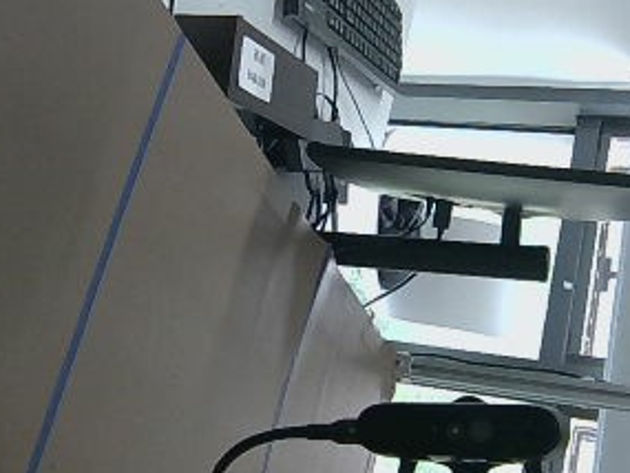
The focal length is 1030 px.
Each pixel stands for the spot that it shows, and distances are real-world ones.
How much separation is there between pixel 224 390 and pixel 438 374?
23.66 inches

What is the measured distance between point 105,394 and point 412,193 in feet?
1.54

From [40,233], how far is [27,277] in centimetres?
3.0

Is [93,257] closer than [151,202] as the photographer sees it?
Yes

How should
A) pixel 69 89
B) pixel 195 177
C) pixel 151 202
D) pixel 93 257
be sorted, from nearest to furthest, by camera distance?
pixel 69 89, pixel 93 257, pixel 151 202, pixel 195 177

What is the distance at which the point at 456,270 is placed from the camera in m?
1.21

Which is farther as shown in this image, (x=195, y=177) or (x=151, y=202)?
(x=195, y=177)

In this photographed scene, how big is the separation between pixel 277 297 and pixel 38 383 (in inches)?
15.67

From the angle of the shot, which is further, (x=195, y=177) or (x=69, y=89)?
(x=195, y=177)

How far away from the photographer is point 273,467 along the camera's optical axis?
1.06 meters

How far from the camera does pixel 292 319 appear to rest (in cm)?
107.8

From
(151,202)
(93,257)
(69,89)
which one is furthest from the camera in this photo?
(151,202)

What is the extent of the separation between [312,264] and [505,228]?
22.2cm

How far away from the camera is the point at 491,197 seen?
3.495ft

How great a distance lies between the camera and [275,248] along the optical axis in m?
1.02

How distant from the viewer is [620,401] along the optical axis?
139.2 cm

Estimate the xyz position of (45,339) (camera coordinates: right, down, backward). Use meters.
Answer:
(-0.177, 0.067, -0.667)

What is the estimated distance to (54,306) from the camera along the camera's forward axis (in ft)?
2.21

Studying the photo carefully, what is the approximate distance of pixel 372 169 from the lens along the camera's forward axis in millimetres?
1026

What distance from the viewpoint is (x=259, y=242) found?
3.215 feet

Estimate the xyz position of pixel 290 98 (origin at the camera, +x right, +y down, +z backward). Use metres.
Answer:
(-0.027, -0.150, -1.118)

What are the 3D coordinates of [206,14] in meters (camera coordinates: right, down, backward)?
(-0.110, -0.226, -1.043)

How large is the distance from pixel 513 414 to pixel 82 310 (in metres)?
0.36
